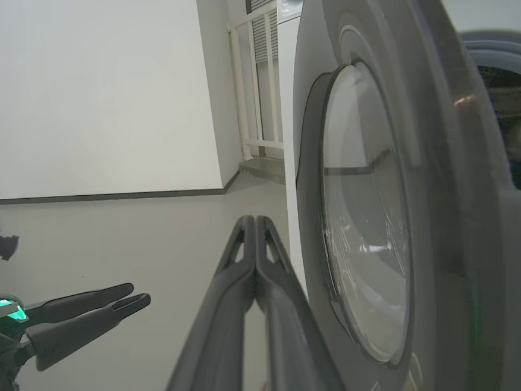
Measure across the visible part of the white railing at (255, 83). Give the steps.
Real span ≈ 80.4 cm
Endpoints: (252, 12), (258, 151)
Span in pixels = √((258 - 252)² + (151 - 12)²) = 139 px
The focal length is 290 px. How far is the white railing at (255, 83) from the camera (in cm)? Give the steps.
Distance from the camera = focal length × real span / span in pixels = 290 × 80.4 / 139 = 167.7 cm
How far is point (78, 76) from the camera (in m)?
1.529
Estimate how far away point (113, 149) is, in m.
1.644
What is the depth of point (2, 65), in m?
1.546
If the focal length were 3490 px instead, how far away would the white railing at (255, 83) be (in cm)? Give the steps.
Distance from the camera = focal length × real span / span in pixels = 3490 × 80.4 / 139 = 2018.7 cm
